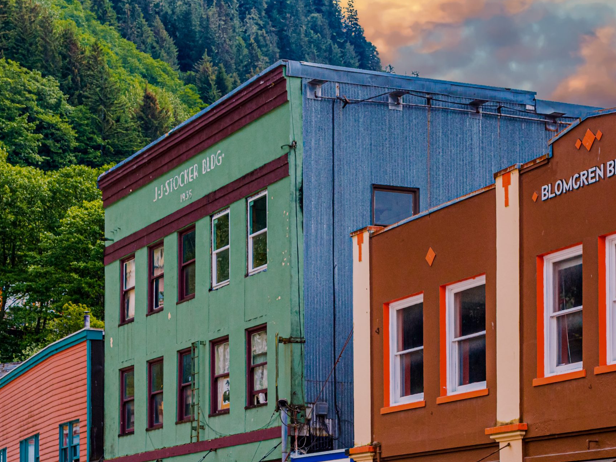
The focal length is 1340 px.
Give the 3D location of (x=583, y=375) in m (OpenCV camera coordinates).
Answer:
(3.29, 1.73, 16.02)

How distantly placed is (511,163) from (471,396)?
8.06 m

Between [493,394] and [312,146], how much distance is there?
7.42 meters

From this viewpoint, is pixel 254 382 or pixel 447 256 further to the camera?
pixel 254 382

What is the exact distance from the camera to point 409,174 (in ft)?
80.0

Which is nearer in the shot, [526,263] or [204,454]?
[526,263]

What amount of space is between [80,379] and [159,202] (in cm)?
529

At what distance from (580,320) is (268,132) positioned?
9.44 metres

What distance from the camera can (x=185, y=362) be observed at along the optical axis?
27089 millimetres

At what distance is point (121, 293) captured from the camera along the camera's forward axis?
1197 inches

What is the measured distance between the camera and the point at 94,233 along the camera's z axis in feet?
252

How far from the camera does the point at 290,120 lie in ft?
77.6

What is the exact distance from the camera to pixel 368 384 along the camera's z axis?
66.7 ft

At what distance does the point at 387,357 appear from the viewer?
19959mm

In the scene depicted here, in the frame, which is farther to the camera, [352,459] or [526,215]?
[352,459]

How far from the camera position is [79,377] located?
31403mm

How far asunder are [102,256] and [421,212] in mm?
57911

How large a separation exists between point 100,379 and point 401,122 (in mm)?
10618

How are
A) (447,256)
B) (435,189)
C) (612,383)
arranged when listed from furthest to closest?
1. (435,189)
2. (447,256)
3. (612,383)

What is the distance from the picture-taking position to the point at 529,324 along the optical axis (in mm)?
17108

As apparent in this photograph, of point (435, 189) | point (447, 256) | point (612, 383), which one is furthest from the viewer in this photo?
point (435, 189)

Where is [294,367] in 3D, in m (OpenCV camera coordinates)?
(-0.23, 2.37, 23.18)

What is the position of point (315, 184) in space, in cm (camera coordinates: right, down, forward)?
(14, -82, 2365)
